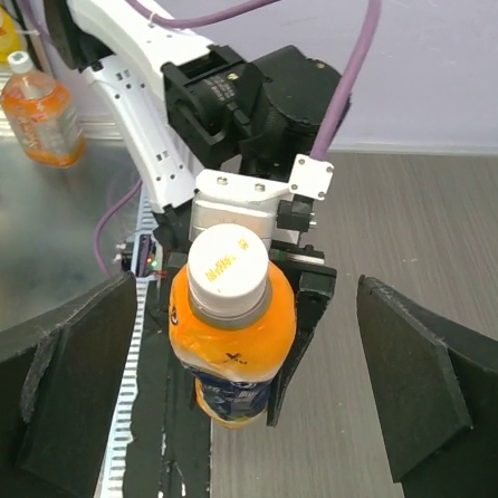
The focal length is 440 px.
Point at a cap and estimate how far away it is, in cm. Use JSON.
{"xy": [227, 262], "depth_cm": 16.1}
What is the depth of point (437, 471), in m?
0.09
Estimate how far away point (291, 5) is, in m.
0.68
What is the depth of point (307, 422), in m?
0.58
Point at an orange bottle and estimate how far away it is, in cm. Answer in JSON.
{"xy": [232, 307], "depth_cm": 16.5}
